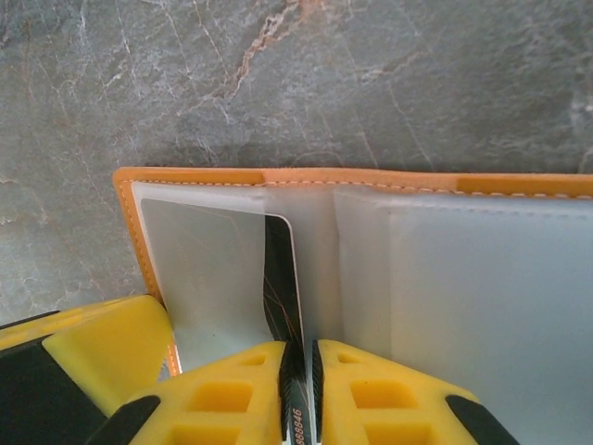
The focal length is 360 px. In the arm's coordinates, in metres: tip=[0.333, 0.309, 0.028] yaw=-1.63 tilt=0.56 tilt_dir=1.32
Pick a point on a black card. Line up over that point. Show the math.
Black card: at (282, 279)
Where the gripper would land: (314, 341)
Offset right in the image ~ -0.010 m
Offset up in the image ~ 0.015 m
Image right, in the arm's axes = (cos(yaw), sin(yaw)) = (cos(-1.63), sin(-1.63)) = (-0.059, -0.998)
Image up, in the arm's axes = (-sin(yaw), cos(yaw)) = (0.998, -0.059)
Move = offset right * image right + offset up * image up = -0.010 * (-0.059, -0.998) + 0.015 * (0.998, -0.059) = (0.016, 0.009) m
Goal = tip + move = (0.333, 0.309) + (0.016, 0.009) = (0.349, 0.318) m
Length of the move = sqrt(0.016**2 + 0.009**2) = 0.018 m
Already lined up (within 0.02 m)? 0.018 < 0.02, so yes
